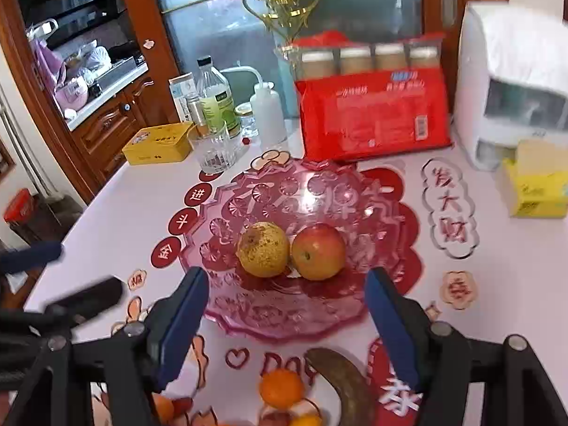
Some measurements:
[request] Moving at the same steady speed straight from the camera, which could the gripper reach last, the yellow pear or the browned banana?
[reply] The yellow pear
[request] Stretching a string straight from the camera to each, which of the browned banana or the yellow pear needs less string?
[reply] The browned banana
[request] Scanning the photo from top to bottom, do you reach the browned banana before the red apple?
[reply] No
